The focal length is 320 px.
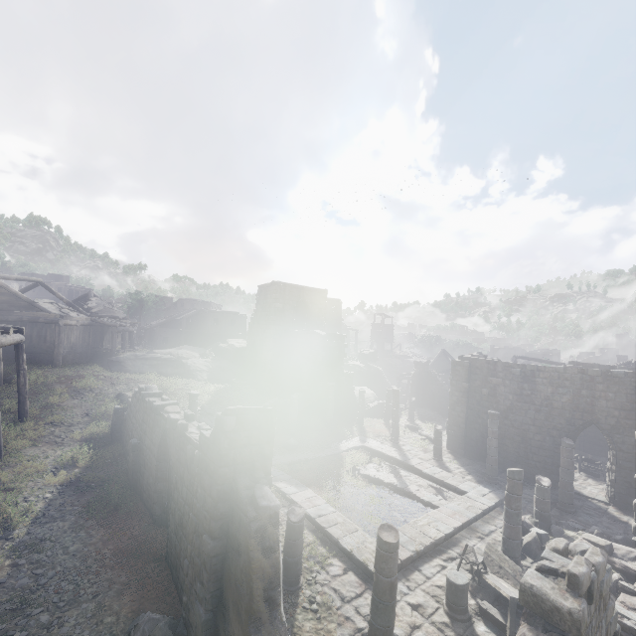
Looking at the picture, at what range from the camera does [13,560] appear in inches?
352

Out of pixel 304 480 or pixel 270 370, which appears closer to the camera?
pixel 304 480

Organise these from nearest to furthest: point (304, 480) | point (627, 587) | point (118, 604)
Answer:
point (118, 604) < point (627, 587) < point (304, 480)

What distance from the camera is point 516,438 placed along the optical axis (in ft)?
65.5

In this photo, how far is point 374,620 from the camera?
692cm

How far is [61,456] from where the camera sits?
1434 centimetres

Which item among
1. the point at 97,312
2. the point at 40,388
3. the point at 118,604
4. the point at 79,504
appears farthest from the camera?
the point at 97,312

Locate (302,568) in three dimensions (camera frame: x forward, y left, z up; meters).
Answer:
(10.35, 0.50, -8.17)

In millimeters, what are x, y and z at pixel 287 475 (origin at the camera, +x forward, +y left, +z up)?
(16328, 1556, -8088)

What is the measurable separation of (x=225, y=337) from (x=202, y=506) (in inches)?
1568

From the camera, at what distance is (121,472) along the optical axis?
1455 centimetres

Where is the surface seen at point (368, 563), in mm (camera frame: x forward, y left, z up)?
(10328, -1630, -7988)

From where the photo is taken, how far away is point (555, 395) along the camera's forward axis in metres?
18.6

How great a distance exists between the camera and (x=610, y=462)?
16.6 meters

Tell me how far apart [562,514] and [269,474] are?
52.4 ft

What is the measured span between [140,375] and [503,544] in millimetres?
28880

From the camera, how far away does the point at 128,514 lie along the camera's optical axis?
1171 cm

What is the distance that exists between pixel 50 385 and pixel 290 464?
59.4ft

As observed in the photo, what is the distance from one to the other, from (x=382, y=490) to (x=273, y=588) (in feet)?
39.5

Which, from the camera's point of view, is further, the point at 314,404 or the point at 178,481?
the point at 314,404

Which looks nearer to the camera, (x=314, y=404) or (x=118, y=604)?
(x=118, y=604)

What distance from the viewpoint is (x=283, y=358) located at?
30078mm

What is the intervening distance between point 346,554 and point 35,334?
28.2 m
